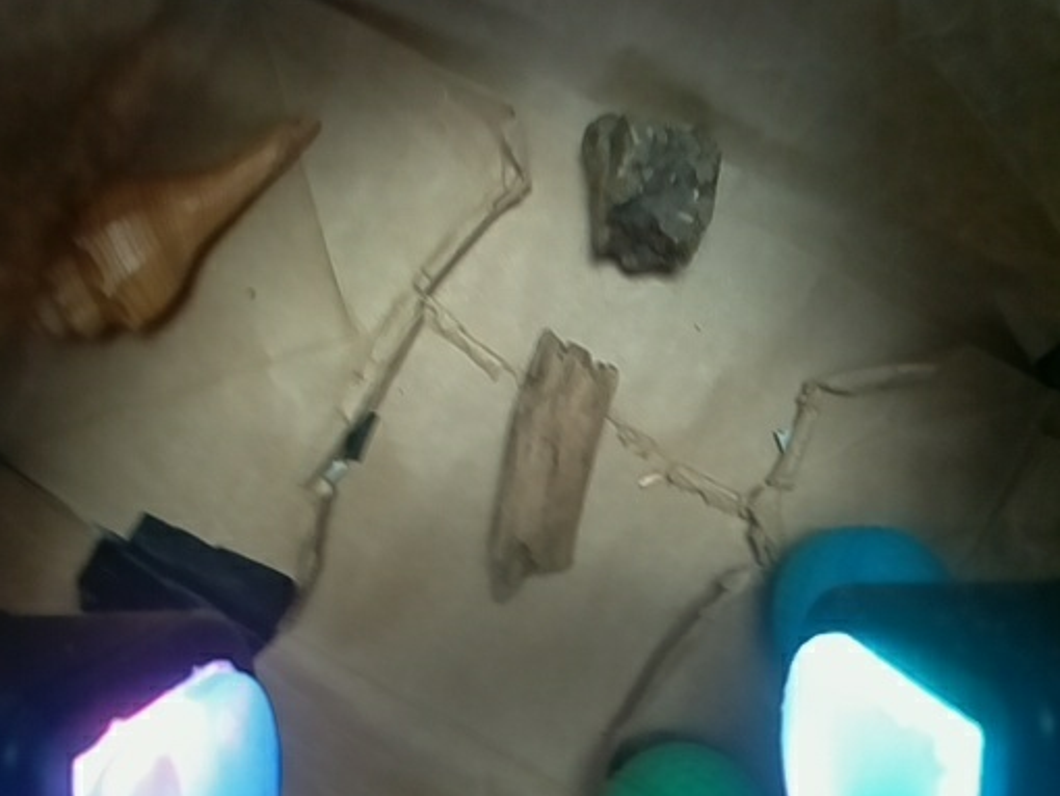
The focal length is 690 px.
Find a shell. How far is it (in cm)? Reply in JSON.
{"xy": [146, 231], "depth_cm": 16.3}
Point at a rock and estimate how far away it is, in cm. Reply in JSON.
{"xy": [653, 173], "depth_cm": 15.4}
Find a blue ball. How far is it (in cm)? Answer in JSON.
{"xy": [838, 558], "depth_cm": 15.6}
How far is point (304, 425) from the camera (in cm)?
18.1
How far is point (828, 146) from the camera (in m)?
0.17
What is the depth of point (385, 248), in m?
0.18
